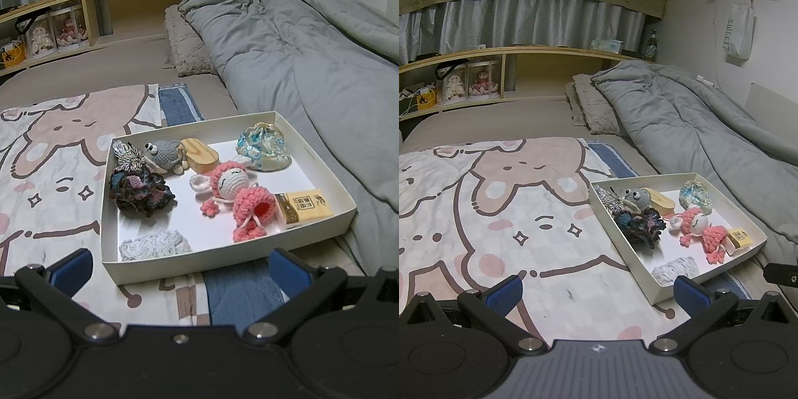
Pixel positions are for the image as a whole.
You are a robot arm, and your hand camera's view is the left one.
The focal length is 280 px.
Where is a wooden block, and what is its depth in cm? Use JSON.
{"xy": [202, 156], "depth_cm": 45.3}
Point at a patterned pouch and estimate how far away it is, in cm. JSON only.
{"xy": [264, 150], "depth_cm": 43.7}
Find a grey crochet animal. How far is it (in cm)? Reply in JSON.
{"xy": [164, 154], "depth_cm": 43.4}
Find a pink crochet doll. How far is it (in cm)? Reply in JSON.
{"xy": [234, 192], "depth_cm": 36.7}
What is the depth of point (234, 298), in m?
0.288
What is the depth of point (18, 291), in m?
0.075
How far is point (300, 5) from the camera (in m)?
0.683
